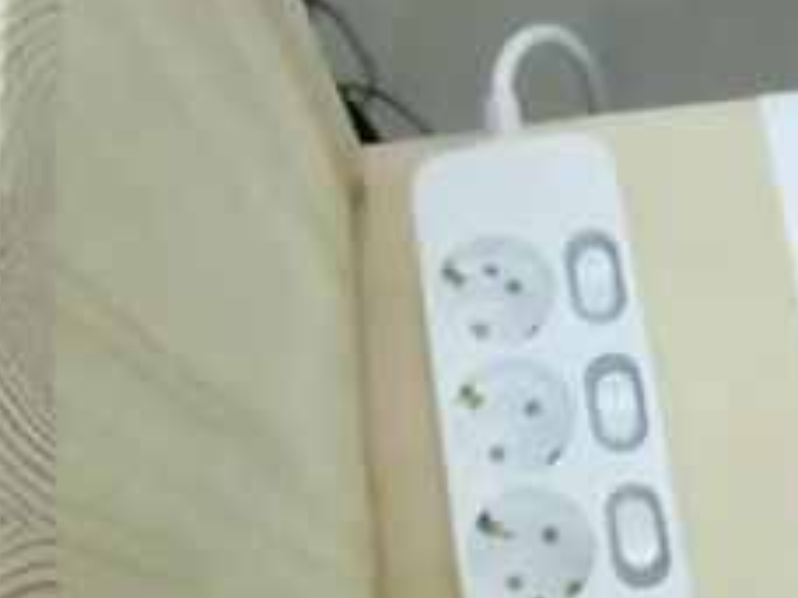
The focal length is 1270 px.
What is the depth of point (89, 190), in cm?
17.6
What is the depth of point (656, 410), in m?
0.39
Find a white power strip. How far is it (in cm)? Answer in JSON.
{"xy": [544, 382], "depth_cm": 39.5}
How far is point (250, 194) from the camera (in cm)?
28.4
